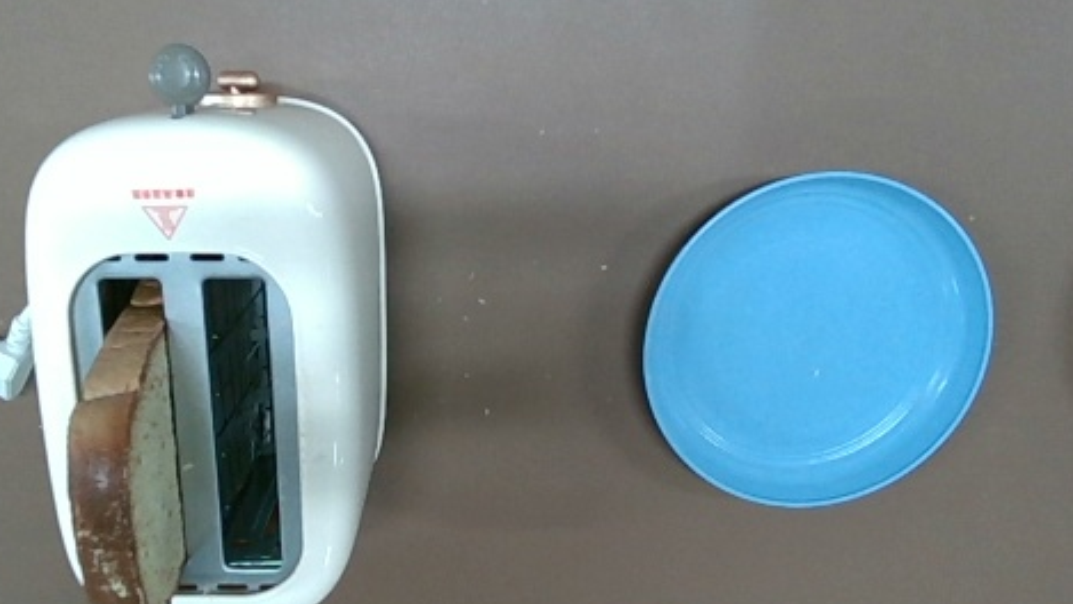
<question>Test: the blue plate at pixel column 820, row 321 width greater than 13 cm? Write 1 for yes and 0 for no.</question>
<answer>1</answer>
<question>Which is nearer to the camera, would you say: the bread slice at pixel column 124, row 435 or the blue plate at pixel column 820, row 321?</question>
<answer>bread slice</answer>
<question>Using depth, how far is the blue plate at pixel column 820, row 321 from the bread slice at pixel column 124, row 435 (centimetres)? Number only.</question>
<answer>39.4</answer>
